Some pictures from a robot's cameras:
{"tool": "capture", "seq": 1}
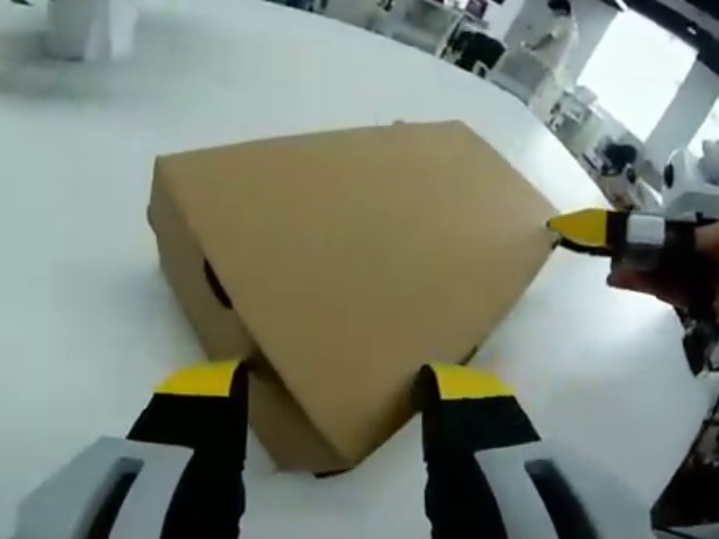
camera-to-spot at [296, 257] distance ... 5.3 inches.
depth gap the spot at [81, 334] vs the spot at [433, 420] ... 2.5 inches.
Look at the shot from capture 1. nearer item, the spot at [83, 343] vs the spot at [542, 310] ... The spot at [83, 343].
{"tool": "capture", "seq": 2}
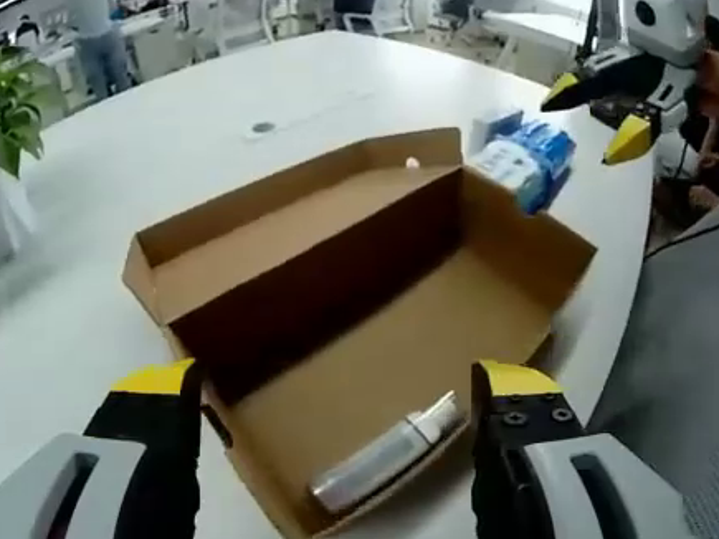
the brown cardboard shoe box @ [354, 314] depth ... 12.1 inches.
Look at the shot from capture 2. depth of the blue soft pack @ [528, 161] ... 14.2 inches.
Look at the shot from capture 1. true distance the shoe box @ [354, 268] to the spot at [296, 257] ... 0.9 inches.
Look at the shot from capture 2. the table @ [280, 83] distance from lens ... 27.4 inches.
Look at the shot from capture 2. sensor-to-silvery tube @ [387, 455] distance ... 8.0 inches.
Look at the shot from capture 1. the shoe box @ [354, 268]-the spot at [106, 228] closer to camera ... The shoe box @ [354, 268].
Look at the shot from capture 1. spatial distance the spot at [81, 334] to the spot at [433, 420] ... 7.5 inches.
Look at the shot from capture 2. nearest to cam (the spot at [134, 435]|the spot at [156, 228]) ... The spot at [134, 435].
